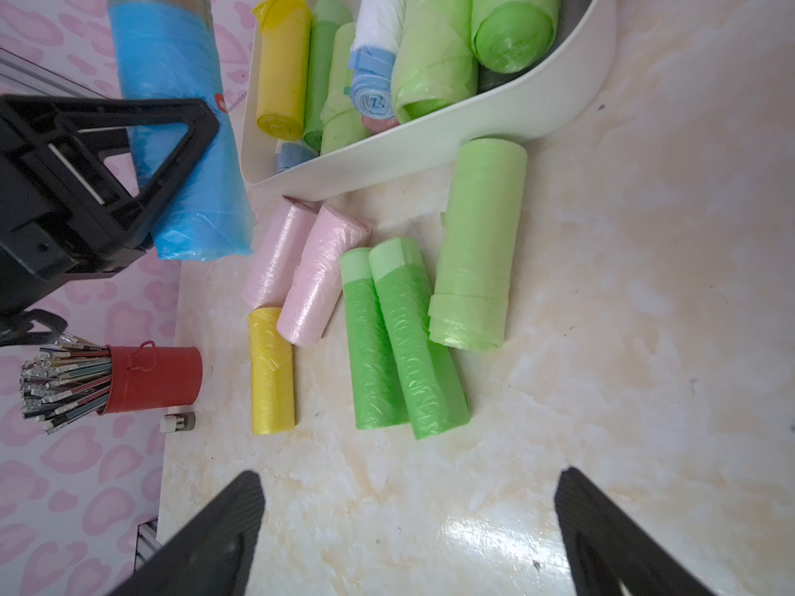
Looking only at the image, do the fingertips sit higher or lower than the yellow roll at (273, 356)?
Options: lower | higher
lower
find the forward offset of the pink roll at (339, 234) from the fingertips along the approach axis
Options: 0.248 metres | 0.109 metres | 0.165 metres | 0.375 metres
0.248 metres
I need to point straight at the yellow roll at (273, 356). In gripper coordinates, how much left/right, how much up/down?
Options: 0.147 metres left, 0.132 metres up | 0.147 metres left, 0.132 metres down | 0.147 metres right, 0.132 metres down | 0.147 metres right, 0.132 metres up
0.147 metres left, 0.132 metres down
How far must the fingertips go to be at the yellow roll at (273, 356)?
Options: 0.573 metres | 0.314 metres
0.314 metres
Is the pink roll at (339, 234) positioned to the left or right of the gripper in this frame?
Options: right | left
left
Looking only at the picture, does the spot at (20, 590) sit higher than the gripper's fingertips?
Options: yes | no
no
